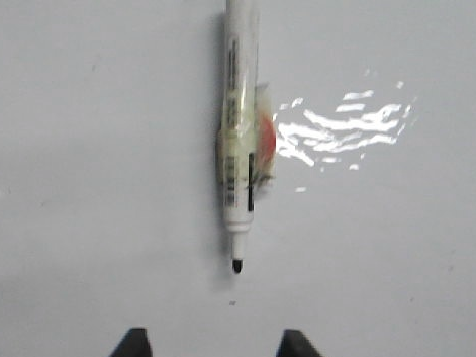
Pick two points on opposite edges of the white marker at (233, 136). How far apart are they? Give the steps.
Real size ≈ 1.7 cm
Edge pixels: (220, 136), (257, 136)
Size in the image = 257 − 220 = 37 px
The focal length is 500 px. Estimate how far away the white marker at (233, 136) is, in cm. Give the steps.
Distance from the camera = focal length × real size ÷ size in the image = 500 × 1.7 ÷ 37 = 23.0 cm
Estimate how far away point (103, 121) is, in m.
0.253
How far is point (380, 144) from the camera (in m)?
0.258
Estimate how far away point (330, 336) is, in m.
0.272
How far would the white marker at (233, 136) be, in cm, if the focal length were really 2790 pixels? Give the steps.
Distance from the camera = focal length × real size ÷ size in the image = 2790 × 1.7 ÷ 37 = 128.2 cm
